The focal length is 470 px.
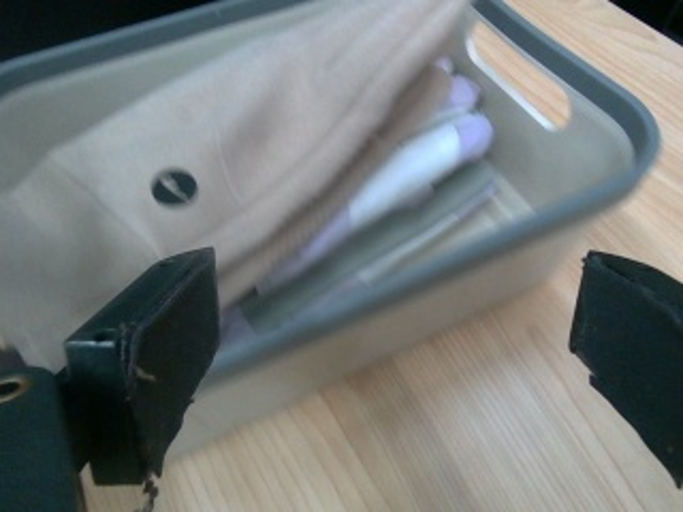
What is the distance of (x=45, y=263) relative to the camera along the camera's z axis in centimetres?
16.3

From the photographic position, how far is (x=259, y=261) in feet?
0.600

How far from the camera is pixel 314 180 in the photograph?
188 mm

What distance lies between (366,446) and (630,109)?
178mm

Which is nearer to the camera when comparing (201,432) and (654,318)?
(654,318)

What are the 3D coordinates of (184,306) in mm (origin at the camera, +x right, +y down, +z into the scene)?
(-26, 8, 79)

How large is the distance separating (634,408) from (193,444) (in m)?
0.172

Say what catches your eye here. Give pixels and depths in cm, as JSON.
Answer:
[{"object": "rounded grey plastic bin", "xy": [583, 203], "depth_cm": 15.9}]

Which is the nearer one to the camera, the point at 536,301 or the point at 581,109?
the point at 581,109

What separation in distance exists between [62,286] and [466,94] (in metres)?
0.204

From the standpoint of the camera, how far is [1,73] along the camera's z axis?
0.221 metres

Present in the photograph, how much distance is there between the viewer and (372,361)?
0.706ft

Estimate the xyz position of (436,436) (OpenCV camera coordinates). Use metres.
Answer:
(0.042, 0.079, 0.202)

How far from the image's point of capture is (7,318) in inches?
6.04

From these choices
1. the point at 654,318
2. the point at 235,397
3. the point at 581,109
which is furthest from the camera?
the point at 581,109

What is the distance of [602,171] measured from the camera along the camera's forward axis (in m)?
0.204

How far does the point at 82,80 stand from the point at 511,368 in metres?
0.257

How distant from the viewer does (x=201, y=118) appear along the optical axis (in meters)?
0.194
